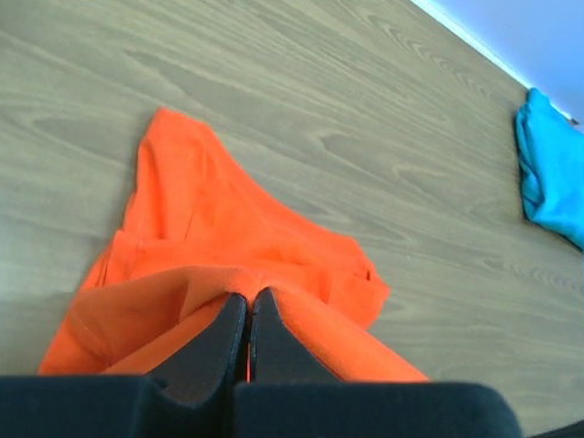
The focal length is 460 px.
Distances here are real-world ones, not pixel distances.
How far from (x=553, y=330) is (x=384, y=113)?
1.318 feet

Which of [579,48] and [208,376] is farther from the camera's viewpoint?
[579,48]

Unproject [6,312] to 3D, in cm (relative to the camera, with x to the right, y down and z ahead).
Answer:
(-16.8, 5.5, 26.0)

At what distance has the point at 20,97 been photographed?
29.0 centimetres

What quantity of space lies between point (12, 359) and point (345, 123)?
35.2 cm

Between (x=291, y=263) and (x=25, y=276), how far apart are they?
195mm

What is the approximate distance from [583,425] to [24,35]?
0.424 meters

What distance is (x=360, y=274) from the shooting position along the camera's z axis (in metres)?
0.420

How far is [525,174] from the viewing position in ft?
2.169

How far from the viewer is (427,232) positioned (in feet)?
1.692

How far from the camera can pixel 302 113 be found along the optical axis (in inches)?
17.16

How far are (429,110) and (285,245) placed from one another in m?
0.294

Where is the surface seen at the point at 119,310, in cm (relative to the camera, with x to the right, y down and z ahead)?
(-9.4, 4.9, 24.3)

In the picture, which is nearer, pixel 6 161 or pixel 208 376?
pixel 208 376

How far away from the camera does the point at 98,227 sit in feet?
0.993

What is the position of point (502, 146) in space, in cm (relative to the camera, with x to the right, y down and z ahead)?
(29.0, -10.0, 65.4)

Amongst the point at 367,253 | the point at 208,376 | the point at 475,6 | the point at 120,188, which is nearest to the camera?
the point at 208,376

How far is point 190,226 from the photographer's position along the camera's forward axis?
13.05 inches

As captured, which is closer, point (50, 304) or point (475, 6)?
point (50, 304)

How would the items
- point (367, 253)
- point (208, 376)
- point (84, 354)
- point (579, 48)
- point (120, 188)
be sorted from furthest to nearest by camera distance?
1. point (579, 48)
2. point (367, 253)
3. point (120, 188)
4. point (84, 354)
5. point (208, 376)

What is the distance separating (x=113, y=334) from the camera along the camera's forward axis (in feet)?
0.826

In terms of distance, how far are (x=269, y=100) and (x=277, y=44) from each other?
61 millimetres

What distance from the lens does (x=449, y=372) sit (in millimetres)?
492
